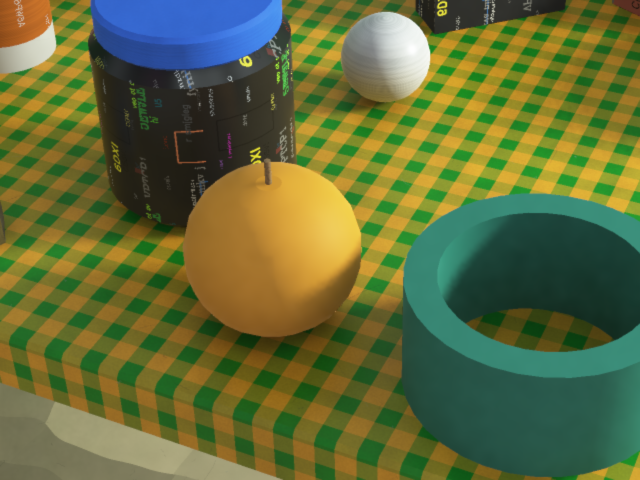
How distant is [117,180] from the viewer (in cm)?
57.8

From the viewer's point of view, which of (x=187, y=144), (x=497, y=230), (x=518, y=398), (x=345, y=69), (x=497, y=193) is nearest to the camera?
(x=518, y=398)

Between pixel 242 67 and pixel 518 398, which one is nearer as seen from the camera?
pixel 518 398

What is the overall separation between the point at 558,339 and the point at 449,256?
0.06 m

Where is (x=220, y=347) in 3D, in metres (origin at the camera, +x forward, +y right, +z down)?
(0.521, -0.039, 0.042)

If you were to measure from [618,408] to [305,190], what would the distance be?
0.450ft

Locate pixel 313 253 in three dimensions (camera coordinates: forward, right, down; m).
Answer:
(0.487, -0.002, 0.005)

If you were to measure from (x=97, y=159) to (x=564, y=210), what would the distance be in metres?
0.23

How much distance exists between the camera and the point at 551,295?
528 mm

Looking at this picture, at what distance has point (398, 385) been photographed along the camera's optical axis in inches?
19.79

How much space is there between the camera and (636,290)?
0.49m

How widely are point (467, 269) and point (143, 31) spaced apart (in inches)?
6.15

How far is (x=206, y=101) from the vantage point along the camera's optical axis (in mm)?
534

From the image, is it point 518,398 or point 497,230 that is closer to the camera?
point 518,398

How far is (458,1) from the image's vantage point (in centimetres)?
69.5

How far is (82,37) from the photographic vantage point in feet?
2.33

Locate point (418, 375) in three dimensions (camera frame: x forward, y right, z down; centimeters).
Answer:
(47.5, 3.5, 4.8)

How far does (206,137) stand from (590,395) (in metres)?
0.19

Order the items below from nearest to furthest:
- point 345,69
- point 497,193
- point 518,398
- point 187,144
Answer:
point 518,398 < point 187,144 < point 497,193 < point 345,69

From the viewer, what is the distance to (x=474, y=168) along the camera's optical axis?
610mm

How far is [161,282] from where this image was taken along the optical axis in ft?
1.81

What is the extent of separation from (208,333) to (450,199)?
13.2 cm
